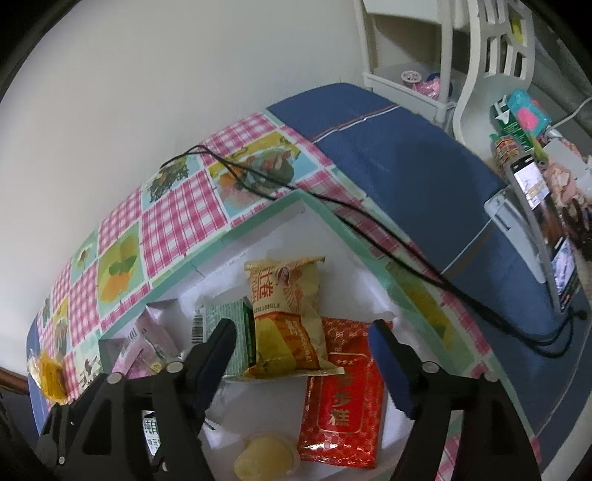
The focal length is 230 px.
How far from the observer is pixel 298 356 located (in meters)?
0.12

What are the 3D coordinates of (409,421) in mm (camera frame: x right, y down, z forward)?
(79, 116, 120)

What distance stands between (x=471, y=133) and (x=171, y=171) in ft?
1.55

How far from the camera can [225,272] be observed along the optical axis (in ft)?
0.68

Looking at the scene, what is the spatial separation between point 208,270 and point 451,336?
22.2 centimetres

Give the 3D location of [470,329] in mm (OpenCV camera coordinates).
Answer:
(138, 56, 140)

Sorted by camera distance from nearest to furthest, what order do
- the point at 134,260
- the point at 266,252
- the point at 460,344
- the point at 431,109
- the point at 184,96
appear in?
the point at 460,344 < the point at 266,252 < the point at 134,260 < the point at 184,96 < the point at 431,109

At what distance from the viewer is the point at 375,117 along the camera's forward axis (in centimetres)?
27.3

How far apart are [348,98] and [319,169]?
7.92 inches

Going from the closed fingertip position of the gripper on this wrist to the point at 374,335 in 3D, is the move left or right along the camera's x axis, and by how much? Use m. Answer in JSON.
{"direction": "right", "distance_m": 0.034}

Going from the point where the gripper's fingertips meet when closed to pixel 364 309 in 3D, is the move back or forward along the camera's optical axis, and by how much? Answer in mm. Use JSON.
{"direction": "forward", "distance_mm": 36}

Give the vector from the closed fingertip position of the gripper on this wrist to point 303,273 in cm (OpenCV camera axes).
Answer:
(0.1, -2.7, 2.8)

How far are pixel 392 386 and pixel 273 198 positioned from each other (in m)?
0.20

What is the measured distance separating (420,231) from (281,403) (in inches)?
7.36

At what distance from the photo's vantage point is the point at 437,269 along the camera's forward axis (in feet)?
0.55

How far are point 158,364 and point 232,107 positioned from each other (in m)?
0.39

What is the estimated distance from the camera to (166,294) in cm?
19.6

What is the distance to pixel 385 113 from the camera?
276mm

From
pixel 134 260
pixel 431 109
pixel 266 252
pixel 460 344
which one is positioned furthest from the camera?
pixel 431 109

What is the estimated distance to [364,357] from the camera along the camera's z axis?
0.14 meters

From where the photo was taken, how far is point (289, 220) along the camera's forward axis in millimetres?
212

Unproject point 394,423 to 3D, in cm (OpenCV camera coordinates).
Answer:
(6.8, 11.7, 12.2)

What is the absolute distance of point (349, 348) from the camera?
14.5 cm

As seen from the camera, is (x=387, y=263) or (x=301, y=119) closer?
(x=387, y=263)

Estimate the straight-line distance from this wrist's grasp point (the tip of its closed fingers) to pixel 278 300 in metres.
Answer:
0.02

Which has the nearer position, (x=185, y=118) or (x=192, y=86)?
(x=192, y=86)

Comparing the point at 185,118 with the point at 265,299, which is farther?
the point at 185,118
